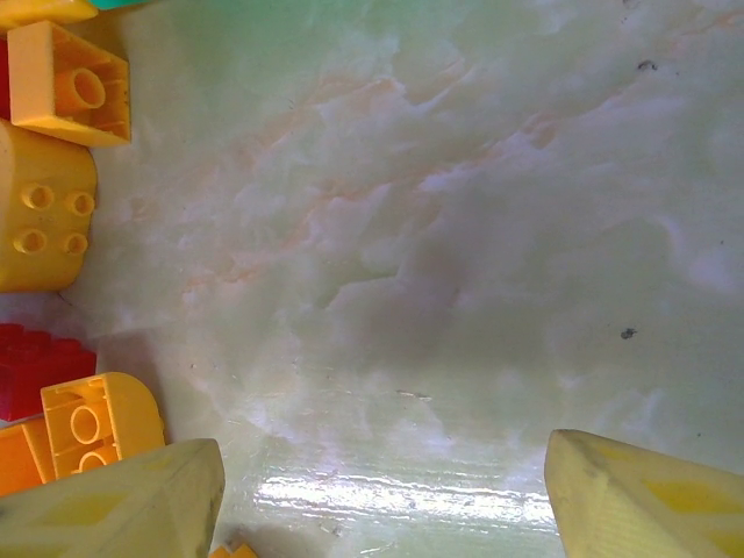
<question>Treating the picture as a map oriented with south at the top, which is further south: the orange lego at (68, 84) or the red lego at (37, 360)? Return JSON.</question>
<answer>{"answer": "the orange lego"}</answer>
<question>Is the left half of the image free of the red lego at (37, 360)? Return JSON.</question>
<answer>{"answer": "no"}</answer>
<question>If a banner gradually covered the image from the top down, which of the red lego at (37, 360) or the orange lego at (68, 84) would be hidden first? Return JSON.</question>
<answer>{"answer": "the orange lego"}</answer>
